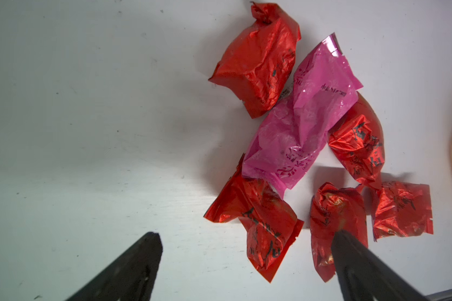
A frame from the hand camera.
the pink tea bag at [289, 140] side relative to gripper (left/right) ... right
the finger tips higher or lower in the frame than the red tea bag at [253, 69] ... lower
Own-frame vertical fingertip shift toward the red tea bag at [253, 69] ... up
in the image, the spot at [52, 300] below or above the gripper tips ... below
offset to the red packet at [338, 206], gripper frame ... right by 9 centimetres, down by 5 centimetres and forward by 7 centimetres
